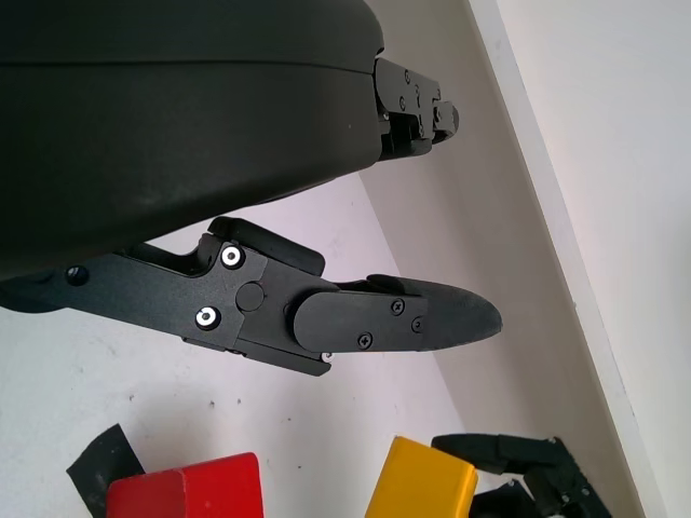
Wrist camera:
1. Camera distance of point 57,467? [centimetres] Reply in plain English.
Depth: 17.1 cm.
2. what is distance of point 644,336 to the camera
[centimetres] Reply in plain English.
Roughly 53.0 cm from the viewpoint.
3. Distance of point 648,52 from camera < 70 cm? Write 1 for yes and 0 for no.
1
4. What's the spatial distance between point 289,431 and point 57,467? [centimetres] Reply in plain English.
About 15.9 cm.
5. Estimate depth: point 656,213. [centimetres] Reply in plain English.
It's 48.4 cm away.
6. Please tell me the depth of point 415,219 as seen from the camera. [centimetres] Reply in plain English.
Depth: 56.7 cm.
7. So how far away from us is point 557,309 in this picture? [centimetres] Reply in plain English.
Maybe 53.7 cm.
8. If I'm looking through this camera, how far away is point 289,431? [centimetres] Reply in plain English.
The depth is 30.4 cm.
